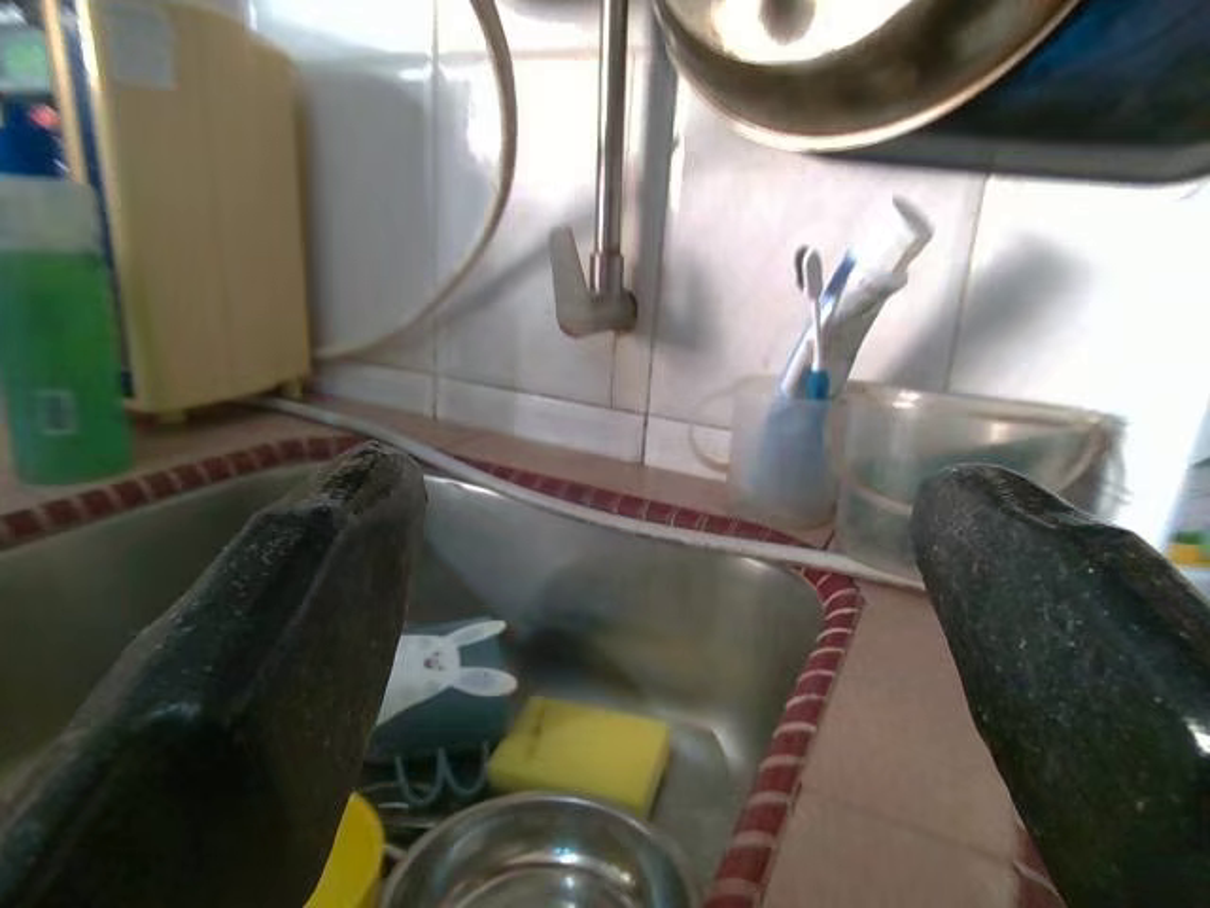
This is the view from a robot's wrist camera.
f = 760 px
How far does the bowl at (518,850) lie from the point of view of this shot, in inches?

16 in

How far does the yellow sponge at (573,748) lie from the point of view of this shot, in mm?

458 mm

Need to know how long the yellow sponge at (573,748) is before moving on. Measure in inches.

4 in

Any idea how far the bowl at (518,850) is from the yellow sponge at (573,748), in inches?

3 in

